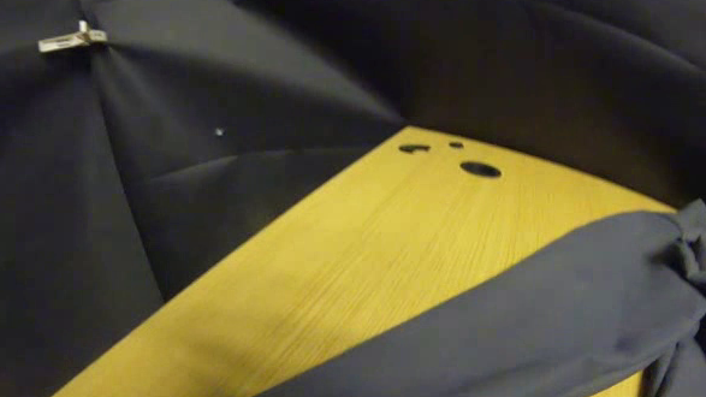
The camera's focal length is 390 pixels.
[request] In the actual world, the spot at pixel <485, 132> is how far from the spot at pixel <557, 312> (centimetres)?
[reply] 38.2 cm.
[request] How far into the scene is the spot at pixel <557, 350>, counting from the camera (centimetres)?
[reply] 20.2 cm.
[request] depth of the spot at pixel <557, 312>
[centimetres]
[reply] 23.5 cm.
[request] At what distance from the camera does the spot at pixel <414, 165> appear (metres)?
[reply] 0.470 m.
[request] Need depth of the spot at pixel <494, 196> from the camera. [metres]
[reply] 0.399 m.
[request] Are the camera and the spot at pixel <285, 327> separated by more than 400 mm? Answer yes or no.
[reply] No.
